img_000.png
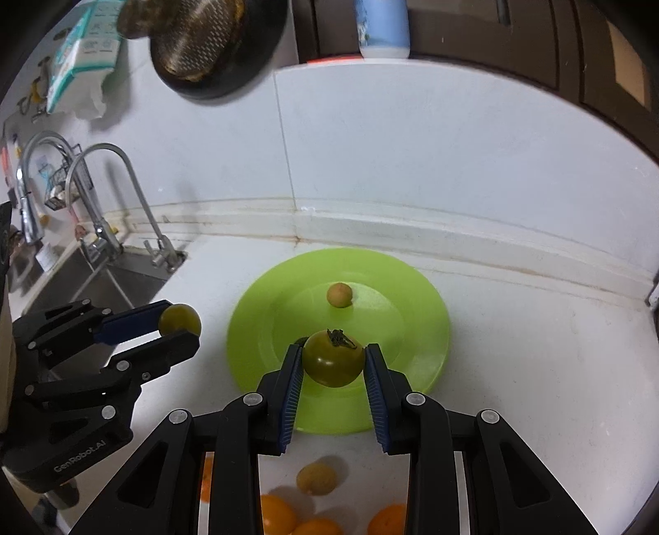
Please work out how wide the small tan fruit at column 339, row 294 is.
28 millimetres
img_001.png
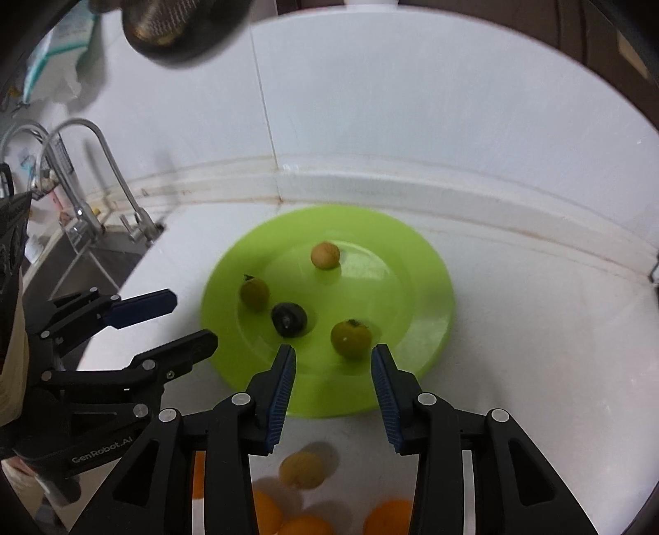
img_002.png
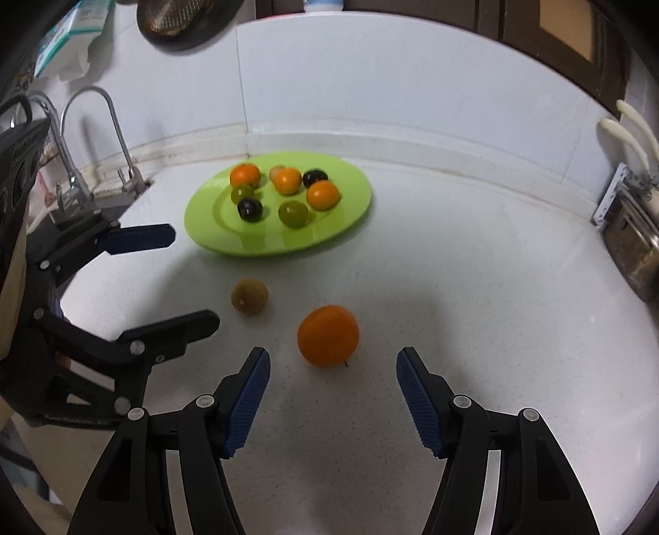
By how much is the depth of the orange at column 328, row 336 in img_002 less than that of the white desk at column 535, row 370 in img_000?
44 millimetres
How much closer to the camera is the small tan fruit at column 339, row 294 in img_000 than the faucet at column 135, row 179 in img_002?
82 millimetres
